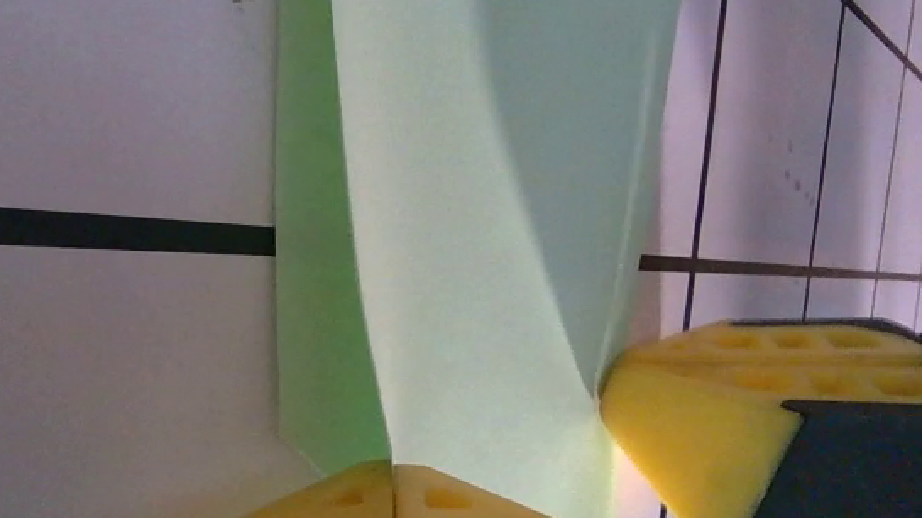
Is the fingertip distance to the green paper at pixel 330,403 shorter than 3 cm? Yes
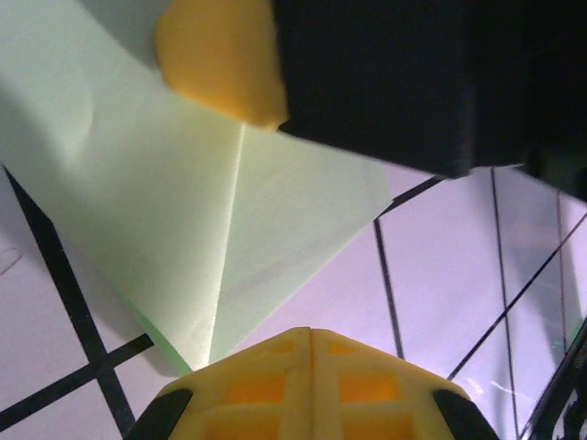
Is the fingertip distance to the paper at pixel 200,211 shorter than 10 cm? Yes
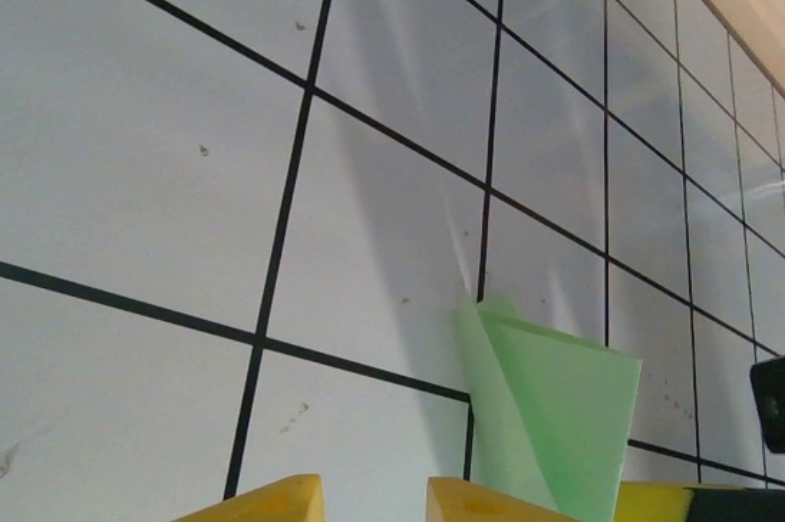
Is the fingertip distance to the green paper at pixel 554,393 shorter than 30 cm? Yes
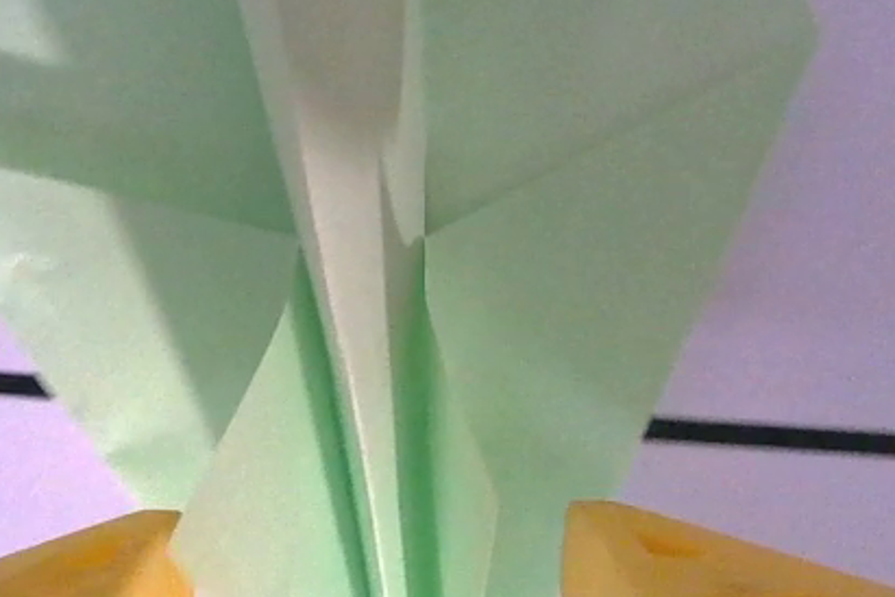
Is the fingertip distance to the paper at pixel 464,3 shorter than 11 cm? Yes
